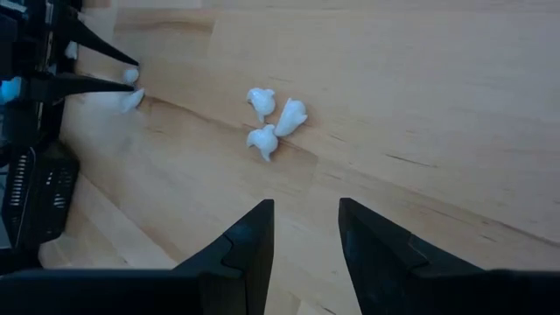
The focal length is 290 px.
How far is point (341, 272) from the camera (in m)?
0.17
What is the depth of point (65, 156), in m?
0.40
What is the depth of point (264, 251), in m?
0.08
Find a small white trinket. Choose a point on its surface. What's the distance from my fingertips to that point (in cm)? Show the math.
Where the fingertips would meet: pixel (310, 207), depth ≈ 10.9 cm
Small white trinket: pixel (261, 138), depth ≈ 19.8 cm
Forward = object depth - fingertip depth = 19.8 - 10.9 = 8.9 cm
Right of the fingertips ≈ -2.5 cm
Down from the fingertips ≈ -3.3 cm
Total distance = sqrt(forward^2 + right^2 + down^2) = sqrt(8.9^2 + (-2.5)^2 + (-3.3)^2) = 9.8 cm
